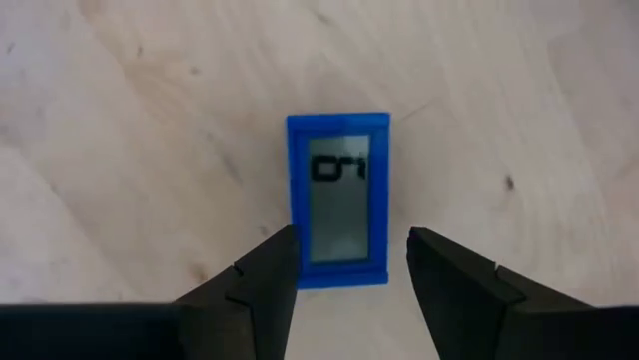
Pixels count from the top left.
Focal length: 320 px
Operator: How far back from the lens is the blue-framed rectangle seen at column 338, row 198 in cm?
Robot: 12 cm
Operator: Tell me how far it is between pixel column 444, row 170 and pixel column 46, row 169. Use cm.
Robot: 16 cm
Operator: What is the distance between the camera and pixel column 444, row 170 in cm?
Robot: 14 cm
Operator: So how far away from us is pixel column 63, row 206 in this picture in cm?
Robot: 12 cm
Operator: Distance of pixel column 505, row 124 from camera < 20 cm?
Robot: yes
